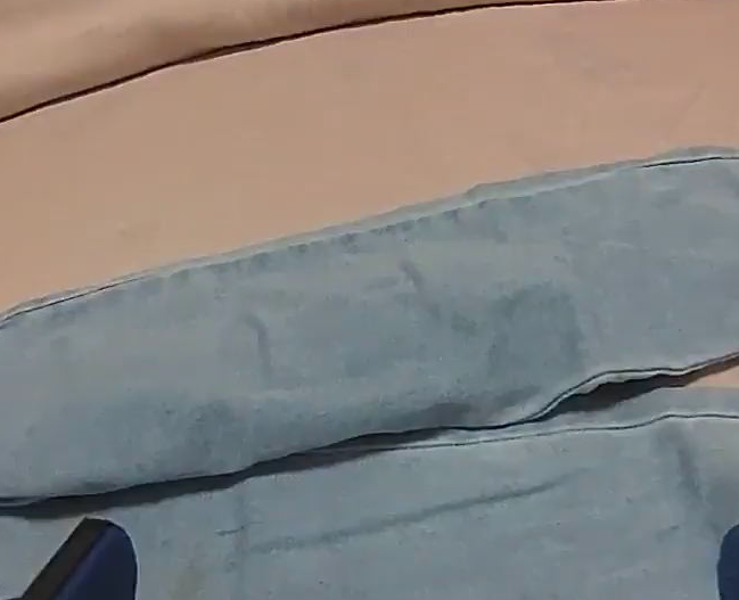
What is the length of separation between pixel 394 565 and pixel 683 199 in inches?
8.45

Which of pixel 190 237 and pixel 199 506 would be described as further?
pixel 190 237

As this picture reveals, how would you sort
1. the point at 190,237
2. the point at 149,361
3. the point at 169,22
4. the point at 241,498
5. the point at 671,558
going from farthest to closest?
the point at 169,22 → the point at 190,237 → the point at 149,361 → the point at 241,498 → the point at 671,558

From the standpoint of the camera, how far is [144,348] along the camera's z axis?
0.959ft

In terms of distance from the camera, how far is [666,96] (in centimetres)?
41.8

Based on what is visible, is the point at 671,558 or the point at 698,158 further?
the point at 698,158

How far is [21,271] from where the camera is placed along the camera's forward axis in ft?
1.36

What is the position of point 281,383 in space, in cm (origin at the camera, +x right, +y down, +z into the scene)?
(-3.3, 3.0, 25.6)

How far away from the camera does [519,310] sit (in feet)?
0.86

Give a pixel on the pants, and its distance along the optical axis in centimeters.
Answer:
(434, 380), 23.9 centimeters

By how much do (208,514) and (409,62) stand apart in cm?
40.4

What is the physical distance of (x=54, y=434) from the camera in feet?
0.83

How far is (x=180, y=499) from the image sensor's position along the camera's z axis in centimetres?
23.0

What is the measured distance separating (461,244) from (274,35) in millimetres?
407

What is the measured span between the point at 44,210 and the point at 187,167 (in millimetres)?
115

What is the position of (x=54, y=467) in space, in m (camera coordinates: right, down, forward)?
(-0.119, 0.061, 0.237)

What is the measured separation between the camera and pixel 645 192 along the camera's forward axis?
30.9 centimetres

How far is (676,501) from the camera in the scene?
0.650 feet
